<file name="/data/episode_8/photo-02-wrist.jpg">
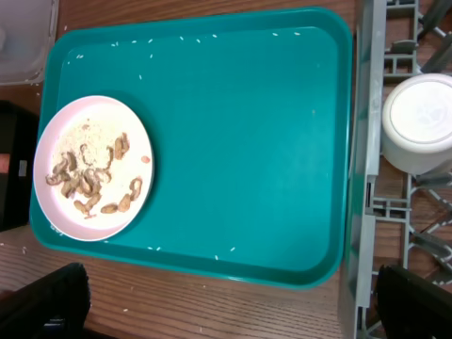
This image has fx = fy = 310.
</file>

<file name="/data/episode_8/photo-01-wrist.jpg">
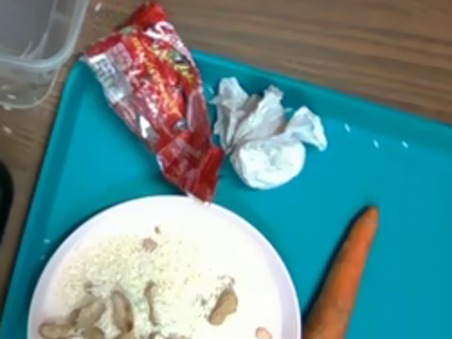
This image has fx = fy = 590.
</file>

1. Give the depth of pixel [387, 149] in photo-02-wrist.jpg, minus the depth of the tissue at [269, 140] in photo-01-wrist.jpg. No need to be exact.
-17 centimetres
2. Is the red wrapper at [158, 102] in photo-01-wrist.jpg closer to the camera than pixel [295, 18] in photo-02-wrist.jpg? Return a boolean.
false
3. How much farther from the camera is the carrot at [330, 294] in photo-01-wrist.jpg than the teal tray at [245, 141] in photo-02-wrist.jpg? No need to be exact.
7 centimetres
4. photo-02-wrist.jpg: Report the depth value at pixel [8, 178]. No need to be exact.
41 centimetres
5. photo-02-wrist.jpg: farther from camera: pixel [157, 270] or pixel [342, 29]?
pixel [157, 270]
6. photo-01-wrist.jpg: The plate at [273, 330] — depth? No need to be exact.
42 centimetres
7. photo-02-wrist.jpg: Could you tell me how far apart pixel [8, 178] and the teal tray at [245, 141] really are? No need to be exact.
32 centimetres
